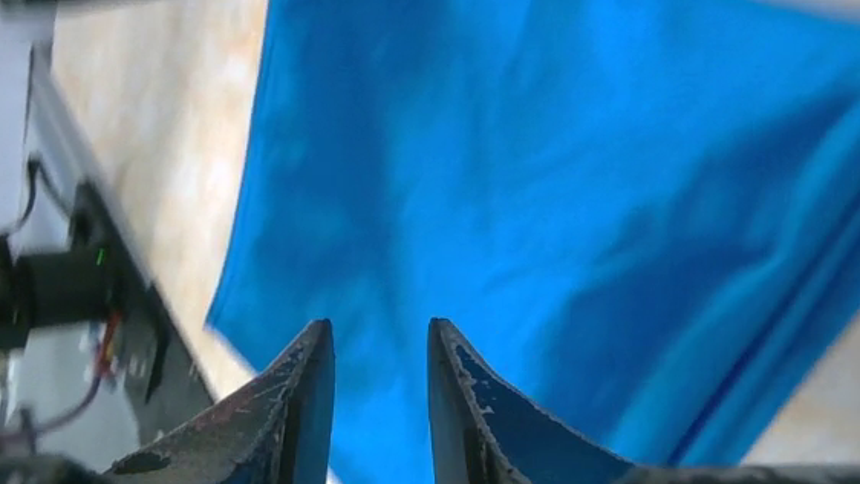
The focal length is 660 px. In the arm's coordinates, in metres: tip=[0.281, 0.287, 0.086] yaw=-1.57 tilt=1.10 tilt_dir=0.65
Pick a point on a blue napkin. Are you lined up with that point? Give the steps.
Blue napkin: pixel (602, 158)
Going straight down, the gripper lands at: (573, 296)
Gap right in the picture ≈ 0.009 m
Gap up in the picture ≈ 0.040 m
Picture right, in the arm's axes = (cos(yaw), sin(yaw)) = (cos(-1.57), sin(-1.57)) = (0.001, -1.000)
Picture up, in the arm's axes = (-sin(yaw), cos(yaw)) = (1.000, 0.001)
Move = gap right × picture right + gap up × picture up = 0.009 × (0.001, -1.000) + 0.040 × (1.000, 0.001) = (0.040, -0.009) m
Goal = tip + move = (0.281, 0.287) + (0.040, -0.009) = (0.321, 0.278) m
Distance to move = √(0.040² + (-0.009)²) = 0.041 m
Lined up (within 0.02 m)? 0.041 ≥ 0.02, so no
